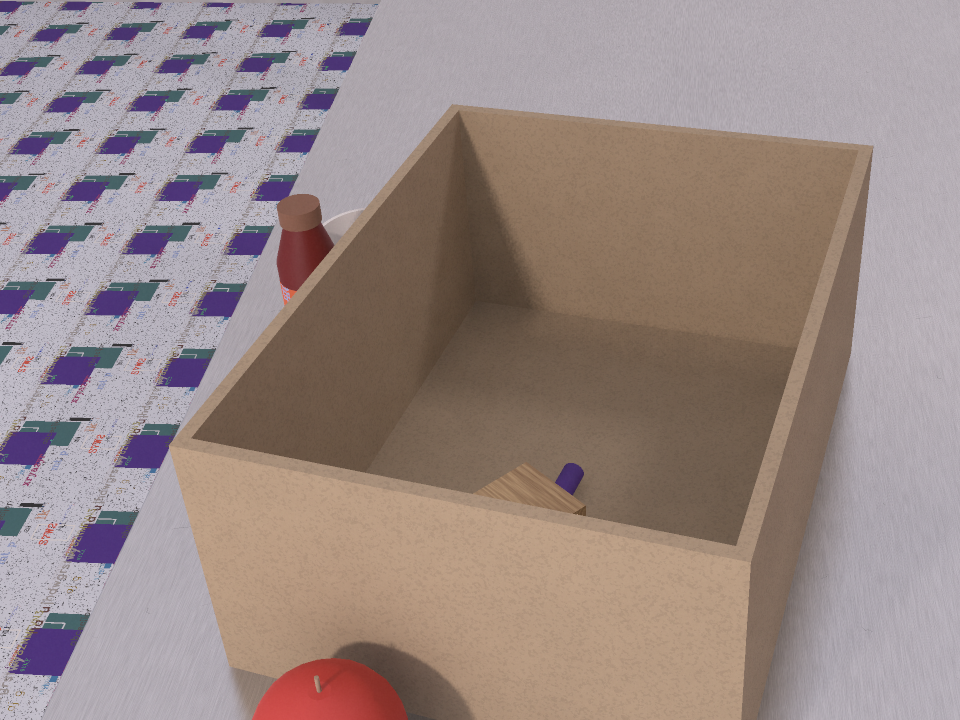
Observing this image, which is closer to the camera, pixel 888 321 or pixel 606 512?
pixel 606 512

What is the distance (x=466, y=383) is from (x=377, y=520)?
33.1 cm

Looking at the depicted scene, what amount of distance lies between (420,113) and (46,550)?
852 millimetres

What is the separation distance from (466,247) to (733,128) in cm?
37.8

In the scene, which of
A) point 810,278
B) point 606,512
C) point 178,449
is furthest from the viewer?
point 810,278

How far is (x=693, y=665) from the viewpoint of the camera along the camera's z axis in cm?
65.5

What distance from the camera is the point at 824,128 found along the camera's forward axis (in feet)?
4.20

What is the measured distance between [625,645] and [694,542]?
8.0cm

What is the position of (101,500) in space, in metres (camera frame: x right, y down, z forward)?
(-0.527, 0.196, 1.892)

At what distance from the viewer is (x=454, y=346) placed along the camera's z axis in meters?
1.04

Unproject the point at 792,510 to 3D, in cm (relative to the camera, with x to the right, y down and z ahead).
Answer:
(17.3, 8.3, 75.2)

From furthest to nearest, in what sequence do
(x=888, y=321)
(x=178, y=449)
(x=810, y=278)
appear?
(x=888, y=321) → (x=810, y=278) → (x=178, y=449)

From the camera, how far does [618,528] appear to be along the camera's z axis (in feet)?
2.05

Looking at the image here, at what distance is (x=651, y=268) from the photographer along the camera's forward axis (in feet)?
3.30

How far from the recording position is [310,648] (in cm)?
76.0

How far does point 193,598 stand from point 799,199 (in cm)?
48.1

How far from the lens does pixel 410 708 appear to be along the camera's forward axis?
0.76 metres

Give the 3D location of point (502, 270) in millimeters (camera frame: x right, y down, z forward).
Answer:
(18, -70, 1057)

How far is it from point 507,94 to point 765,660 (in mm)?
792

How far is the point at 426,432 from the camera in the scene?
3.136ft

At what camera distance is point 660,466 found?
2.981ft

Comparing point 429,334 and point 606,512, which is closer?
point 606,512
